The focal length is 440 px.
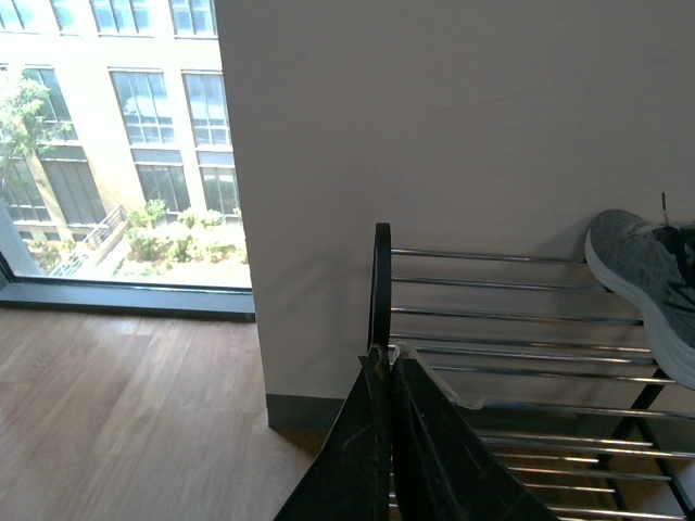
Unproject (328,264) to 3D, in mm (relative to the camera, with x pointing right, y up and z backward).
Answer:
(-26, 0, -617)

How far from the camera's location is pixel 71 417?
3.001ft

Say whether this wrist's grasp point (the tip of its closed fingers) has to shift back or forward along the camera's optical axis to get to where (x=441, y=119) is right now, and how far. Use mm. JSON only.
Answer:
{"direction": "forward", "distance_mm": 383}

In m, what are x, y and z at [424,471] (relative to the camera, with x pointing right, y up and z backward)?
(0.012, -0.033, -0.069)

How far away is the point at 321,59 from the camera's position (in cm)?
45.9

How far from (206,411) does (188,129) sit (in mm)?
600

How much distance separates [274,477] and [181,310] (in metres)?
0.549

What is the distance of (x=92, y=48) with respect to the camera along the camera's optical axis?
815mm

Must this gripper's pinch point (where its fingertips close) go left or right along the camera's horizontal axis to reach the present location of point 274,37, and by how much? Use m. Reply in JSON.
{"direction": "left", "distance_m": 0.085}

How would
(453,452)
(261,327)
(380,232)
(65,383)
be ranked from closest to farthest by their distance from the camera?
1. (453,452)
2. (380,232)
3. (261,327)
4. (65,383)

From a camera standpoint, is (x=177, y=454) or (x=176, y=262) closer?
(x=177, y=454)

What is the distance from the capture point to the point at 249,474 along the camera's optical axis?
80.7 cm

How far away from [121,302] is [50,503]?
1.751ft

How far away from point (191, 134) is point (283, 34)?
1.764 ft

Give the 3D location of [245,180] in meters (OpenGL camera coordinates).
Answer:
(-0.130, 0.108, -0.555)

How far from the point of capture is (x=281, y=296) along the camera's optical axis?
0.666 m

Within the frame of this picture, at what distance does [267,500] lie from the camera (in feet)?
2.509

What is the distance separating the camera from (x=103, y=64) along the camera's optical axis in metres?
0.832

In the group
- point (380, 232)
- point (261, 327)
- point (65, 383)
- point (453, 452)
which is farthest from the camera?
point (65, 383)

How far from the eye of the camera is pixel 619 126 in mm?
467

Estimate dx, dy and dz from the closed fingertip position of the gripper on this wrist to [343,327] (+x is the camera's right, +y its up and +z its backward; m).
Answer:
(-0.014, -0.077, -0.580)

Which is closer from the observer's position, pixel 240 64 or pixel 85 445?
pixel 240 64

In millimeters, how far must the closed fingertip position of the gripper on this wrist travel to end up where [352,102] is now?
432

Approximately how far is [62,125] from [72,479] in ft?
2.384

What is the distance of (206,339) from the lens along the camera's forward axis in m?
1.107

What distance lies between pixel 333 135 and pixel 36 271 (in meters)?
1.160

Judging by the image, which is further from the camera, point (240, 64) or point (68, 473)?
point (68, 473)
